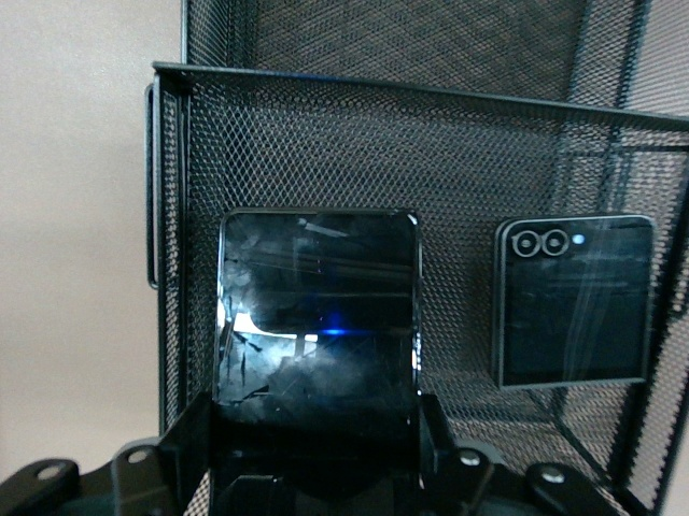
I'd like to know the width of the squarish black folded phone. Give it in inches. 3 inches
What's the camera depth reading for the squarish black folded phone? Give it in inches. 8 inches
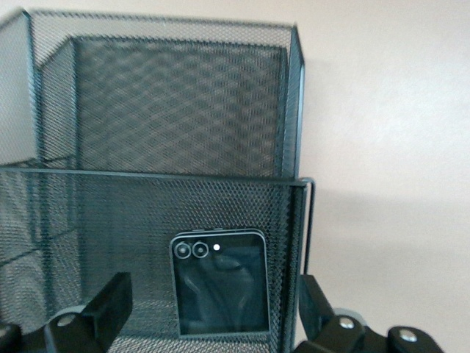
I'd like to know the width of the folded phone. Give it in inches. 3 inches
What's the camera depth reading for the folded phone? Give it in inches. 8 inches
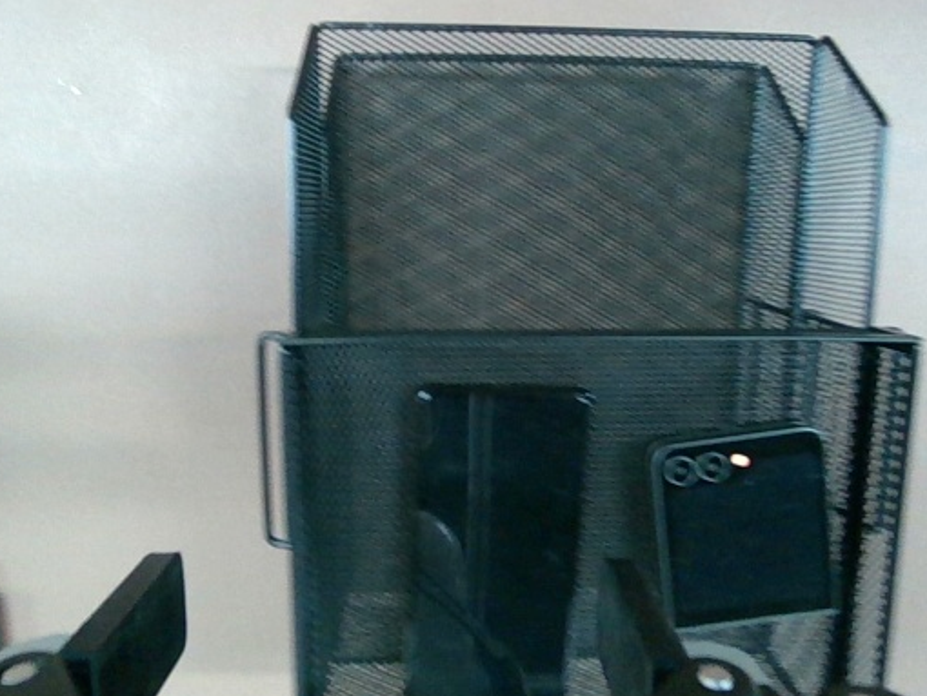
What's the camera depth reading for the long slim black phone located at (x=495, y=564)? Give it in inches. 12 inches
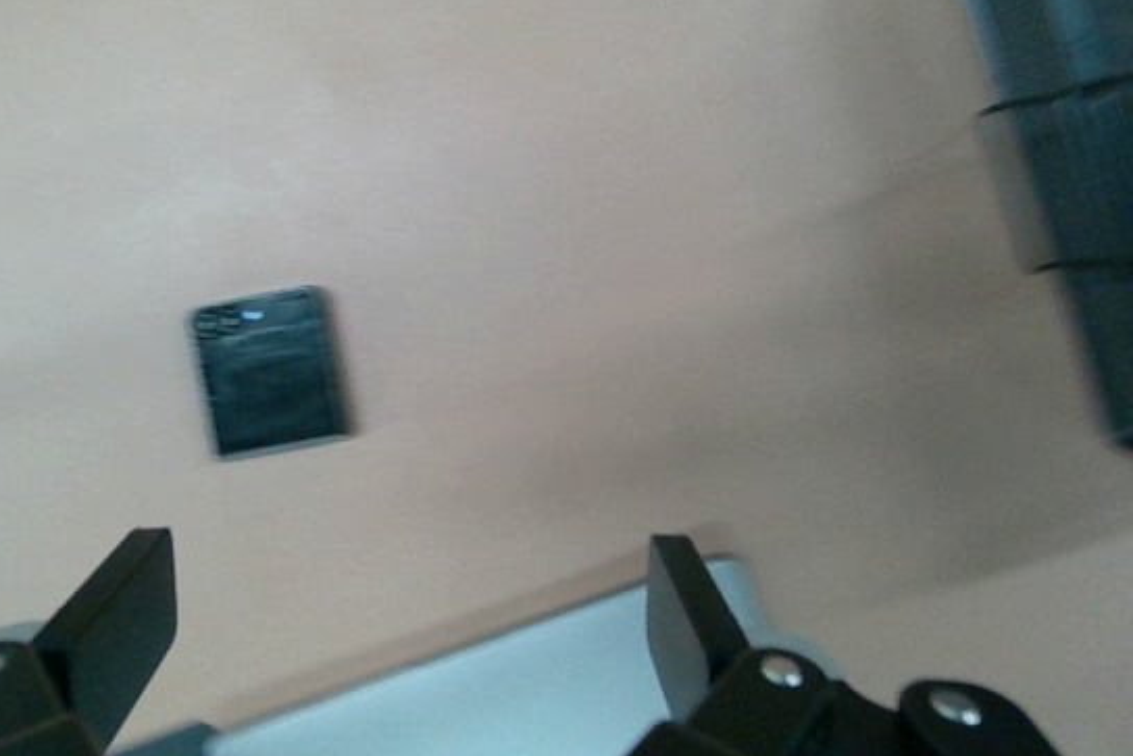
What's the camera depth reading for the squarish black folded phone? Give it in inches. 17 inches
